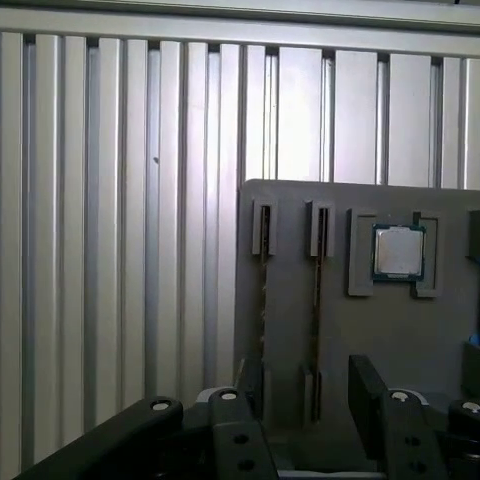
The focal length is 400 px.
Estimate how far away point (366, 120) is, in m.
0.274
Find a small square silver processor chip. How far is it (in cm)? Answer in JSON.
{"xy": [398, 259], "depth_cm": 25.9}
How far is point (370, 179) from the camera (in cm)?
27.4
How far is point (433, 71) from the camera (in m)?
0.283
